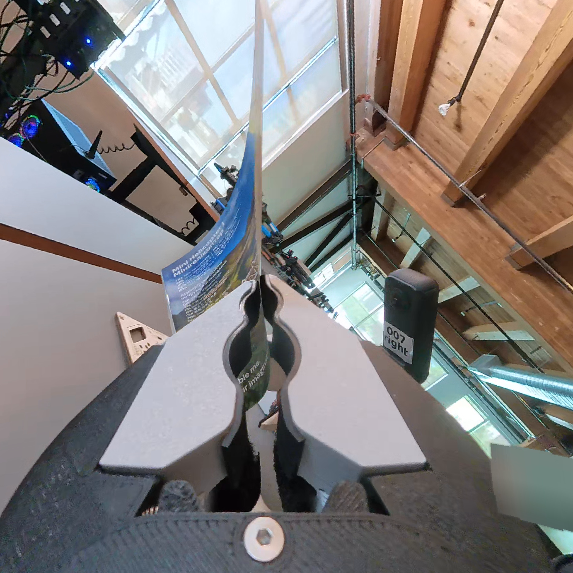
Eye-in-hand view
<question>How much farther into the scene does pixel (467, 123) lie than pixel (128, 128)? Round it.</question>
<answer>1.4 metres, approximately.</answer>
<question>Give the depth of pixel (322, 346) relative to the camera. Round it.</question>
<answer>Close to 0.1 metres.</answer>
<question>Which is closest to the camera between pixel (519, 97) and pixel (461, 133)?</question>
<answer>Looks like pixel (519, 97).</answer>
